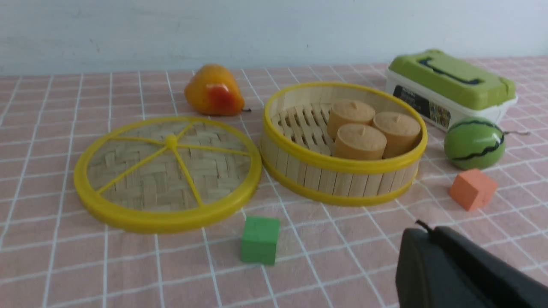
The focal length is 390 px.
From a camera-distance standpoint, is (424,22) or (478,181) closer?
(478,181)

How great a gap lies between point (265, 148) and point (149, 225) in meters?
0.175

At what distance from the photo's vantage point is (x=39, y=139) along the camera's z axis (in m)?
0.510

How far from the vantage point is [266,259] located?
0.373 metres

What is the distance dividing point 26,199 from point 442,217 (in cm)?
46.9

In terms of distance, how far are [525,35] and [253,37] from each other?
688mm

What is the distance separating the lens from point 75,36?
64.8 cm

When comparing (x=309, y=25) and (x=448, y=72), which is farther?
(x=309, y=25)

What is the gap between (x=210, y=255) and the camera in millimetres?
381

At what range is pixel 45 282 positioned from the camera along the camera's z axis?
1.118 ft

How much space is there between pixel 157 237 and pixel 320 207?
0.603ft

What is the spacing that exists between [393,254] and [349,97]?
0.277 meters

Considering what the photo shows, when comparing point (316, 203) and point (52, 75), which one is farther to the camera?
point (52, 75)

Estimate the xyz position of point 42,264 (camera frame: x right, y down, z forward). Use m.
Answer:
(-0.214, 0.097, 0.355)

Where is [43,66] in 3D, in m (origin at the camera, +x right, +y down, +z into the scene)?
(-0.396, -0.156, 0.660)

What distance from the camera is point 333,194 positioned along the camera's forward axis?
0.450m

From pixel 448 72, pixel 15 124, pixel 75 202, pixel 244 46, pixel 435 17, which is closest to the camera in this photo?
pixel 75 202

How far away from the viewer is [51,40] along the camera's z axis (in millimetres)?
641

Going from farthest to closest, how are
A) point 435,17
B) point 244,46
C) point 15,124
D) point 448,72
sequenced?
point 435,17
point 244,46
point 448,72
point 15,124

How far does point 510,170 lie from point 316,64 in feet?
1.375

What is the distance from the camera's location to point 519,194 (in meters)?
0.502

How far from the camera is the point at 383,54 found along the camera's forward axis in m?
0.855

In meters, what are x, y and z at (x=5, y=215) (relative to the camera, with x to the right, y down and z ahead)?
(-0.278, 0.059, 0.398)
